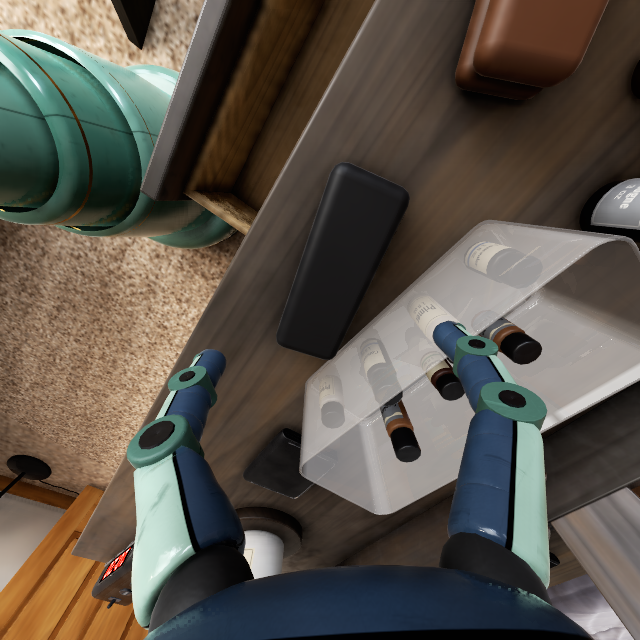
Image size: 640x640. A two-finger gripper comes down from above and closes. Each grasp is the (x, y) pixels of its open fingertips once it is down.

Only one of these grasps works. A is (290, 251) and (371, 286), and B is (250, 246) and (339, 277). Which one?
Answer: A

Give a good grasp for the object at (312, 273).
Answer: [[288, 253], [373, 284]]

